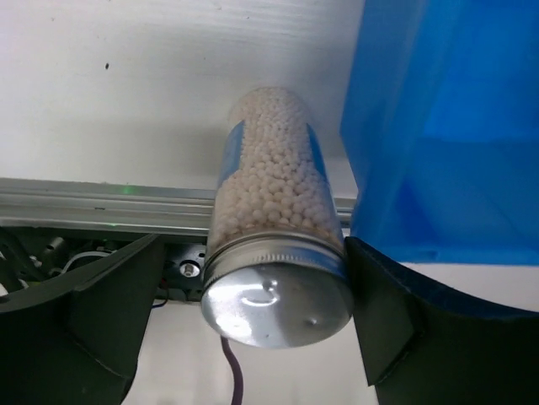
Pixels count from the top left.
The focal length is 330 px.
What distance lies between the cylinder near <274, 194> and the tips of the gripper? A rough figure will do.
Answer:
about 3 centimeters
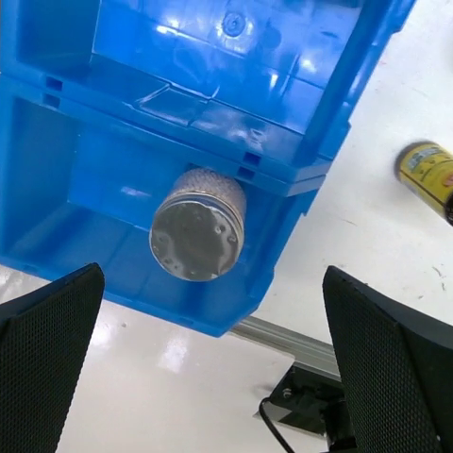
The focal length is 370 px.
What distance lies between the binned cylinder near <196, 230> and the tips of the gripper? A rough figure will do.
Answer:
about 8 centimeters
